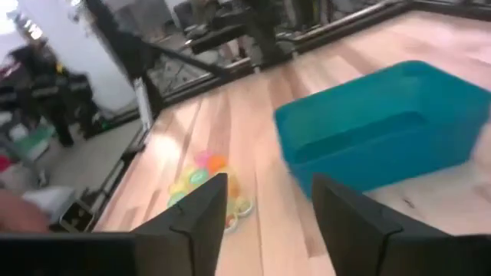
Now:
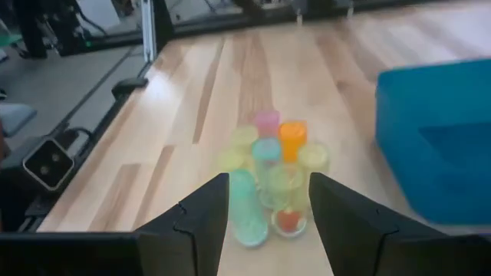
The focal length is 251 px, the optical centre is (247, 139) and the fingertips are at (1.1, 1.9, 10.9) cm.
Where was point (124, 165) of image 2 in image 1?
[127, 210]
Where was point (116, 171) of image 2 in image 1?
[122, 215]
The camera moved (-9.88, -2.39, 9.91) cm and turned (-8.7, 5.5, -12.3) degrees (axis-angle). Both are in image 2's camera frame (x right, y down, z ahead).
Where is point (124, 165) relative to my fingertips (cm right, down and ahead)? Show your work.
In image 1: (127, 210)
Lens distortion: small
Without the rotation = (127, 210) rotated by (8.7, -5.5, 12.3) degrees = (90, 143)
Shift in x = 90 - 124 = -34 px
Pixels from centre = 90 - 247 = -157 px
Depth = (focal length * move right - pixels from centre * move ahead) / shift = (251 * (-9.88) - (-157) * 9.91) / (-34) = (-2479.88 - (-1555.87)) / (-34) = -924.01 / (-34) = 27.2 cm
Right of the camera = (x - centre x) * depth / focal length = (124 - 247) * 27.2 / 251 = -13.3 cm
Down from the camera = (y - centre y) * depth / focal length = (165 - 139) * 27.2 / 251 = 2.8 cm
From the fingertips = (right, down, depth) - fingertips = (-13.3, 2.8, 27.2) - (1.1, 1.9, 10.9) = (-14.4, 0.9, 16.3) cm
If I closed now, would that point be between the fingertips? no
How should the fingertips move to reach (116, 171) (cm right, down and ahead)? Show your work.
In image 1: (122, 215)
Lens distortion: small
Without the rotation = (122, 215) rotated by (8.7, -5.5, 12.3) degrees = (84, 147)
Shift in x = 84 - 116 = -32 px
Pixels from centre = 84 - 247 = -163 px
Depth = (focal length * move right - pixels from centre * move ahead) / shift = (251 * (-9.88) - (-163) * 9.91) / (-32) = (-2479.88 - (-1615.33)) / (-32) = -864.55 / (-32) = 27.0 cm
Right of the camera ≈ -14.3 cm
Down from the camera ≈ 3.4 cm
From the fingertips = (right, down, depth) - fingertips = (-14.3, 3.4, 27.0) - (1.1, 1.9, 10.9) = (-15.4, 1.5, 16.1) cm
If I closed now, would that point be between the fingertips? no
